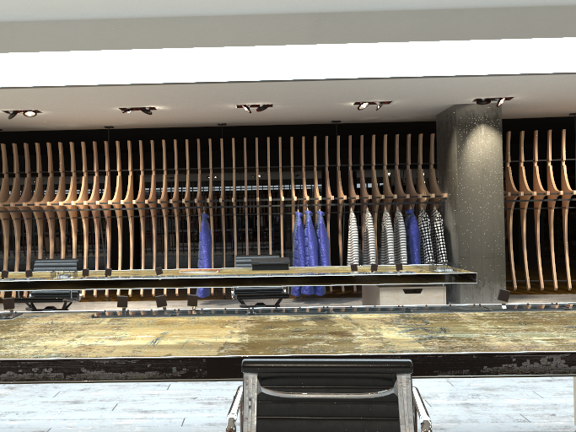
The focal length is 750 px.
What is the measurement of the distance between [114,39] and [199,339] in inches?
122

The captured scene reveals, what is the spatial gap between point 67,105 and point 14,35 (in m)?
4.17

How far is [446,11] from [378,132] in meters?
9.38

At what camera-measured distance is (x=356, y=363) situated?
82.1 inches

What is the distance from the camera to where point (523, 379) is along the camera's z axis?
5797 millimetres

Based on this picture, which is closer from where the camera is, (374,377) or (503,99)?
(374,377)

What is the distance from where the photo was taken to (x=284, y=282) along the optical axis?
6.81m

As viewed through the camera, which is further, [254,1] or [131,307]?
[131,307]

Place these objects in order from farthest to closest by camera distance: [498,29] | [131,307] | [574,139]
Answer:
[574,139]
[131,307]
[498,29]

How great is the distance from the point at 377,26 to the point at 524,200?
252 inches

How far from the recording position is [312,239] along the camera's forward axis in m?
10.8

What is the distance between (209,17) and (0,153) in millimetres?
13446

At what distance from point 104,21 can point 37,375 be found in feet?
11.4

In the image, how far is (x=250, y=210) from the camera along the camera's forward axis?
18554 millimetres

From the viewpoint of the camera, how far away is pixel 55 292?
25.7 ft

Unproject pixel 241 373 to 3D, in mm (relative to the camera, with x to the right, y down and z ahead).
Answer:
(-171, 577, 2747)

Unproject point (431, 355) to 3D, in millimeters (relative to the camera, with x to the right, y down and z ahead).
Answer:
(519, 508, 2775)

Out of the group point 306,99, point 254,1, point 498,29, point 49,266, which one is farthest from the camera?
point 306,99

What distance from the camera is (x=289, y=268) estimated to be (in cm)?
736

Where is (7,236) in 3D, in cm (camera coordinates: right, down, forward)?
(-447, 33, 1163)

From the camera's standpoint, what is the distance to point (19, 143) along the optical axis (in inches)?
596

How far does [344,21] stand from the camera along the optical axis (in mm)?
5572

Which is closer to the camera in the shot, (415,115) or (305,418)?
(305,418)
